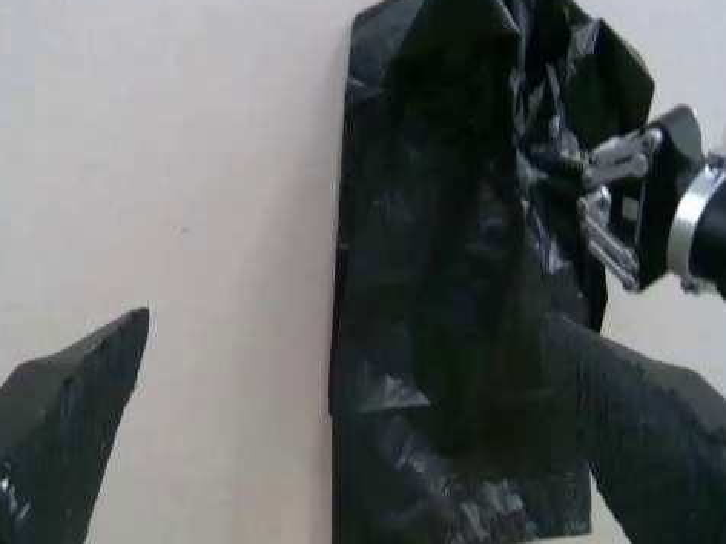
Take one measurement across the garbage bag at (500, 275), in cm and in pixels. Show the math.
Physical size ≈ 27.0 cm
Edges: (337, 266), (603, 281)
Size in pixels = √((603 − 337)² + (281 − 266)²) = 266 px
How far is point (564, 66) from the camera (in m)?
0.483
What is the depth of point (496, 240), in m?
0.479
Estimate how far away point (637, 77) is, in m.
0.481
